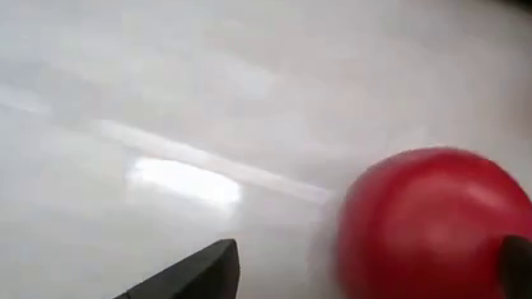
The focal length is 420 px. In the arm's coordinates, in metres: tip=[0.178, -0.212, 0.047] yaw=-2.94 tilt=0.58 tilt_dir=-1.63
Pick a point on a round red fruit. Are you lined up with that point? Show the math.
Round red fruit: pixel (440, 249)
Going straight down, the gripper lands at: (361, 258)
Error right in the image ≈ 0.019 m
Error up in the image ≈ 0.002 m
Image right, in the arm's axes = (cos(yaw), sin(yaw)) = (cos(-2.94), sin(-2.94)) = (-0.980, -0.200)
Image up, in the arm's axes = (-sin(yaw), cos(yaw)) = (0.200, -0.980)
Move = error right × image right + error up × image up = 0.019 × (-0.980, -0.200) + 0.002 × (0.200, -0.980) = (-0.018, -0.006) m
New position = tip + move = (0.178, -0.212) + (-0.018, -0.006) = (0.160, -0.218) m
Length of the move = √((-0.018)² + (-0.006)²) = 0.019 m
Lined up (within 0.02 m)? 0.019 < 0.02, so yes
